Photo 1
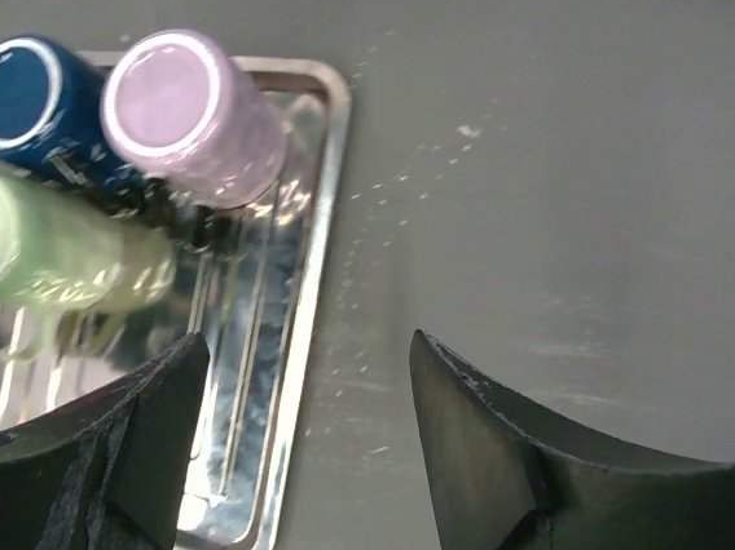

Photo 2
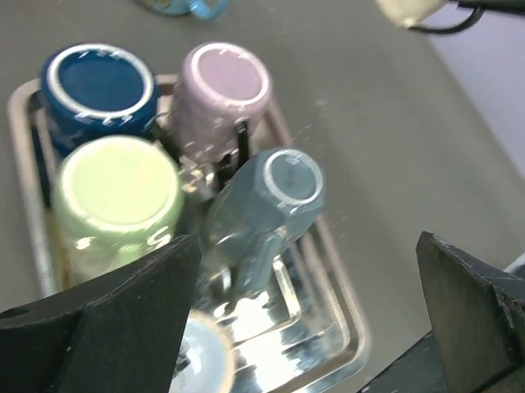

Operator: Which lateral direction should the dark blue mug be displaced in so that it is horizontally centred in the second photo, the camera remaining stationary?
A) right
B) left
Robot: A) right
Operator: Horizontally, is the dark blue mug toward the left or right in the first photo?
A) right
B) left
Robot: B) left
